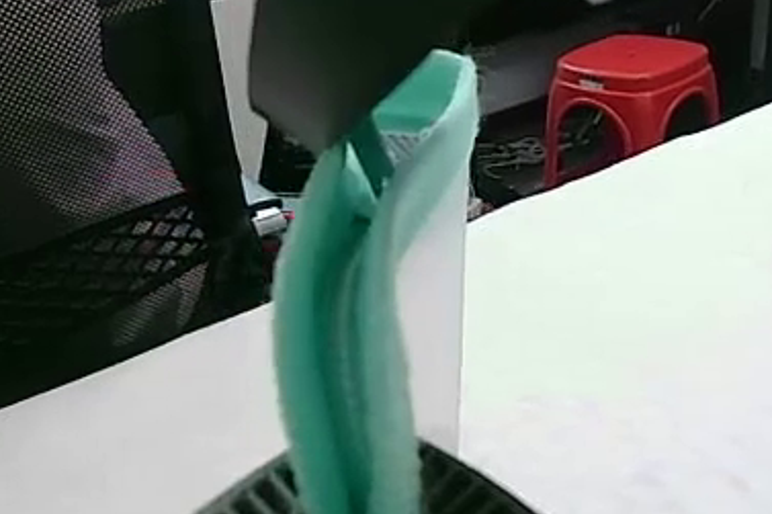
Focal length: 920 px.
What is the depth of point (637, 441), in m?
0.390
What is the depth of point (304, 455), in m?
0.121
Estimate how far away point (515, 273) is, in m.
0.525
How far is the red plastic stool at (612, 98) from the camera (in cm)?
192.6
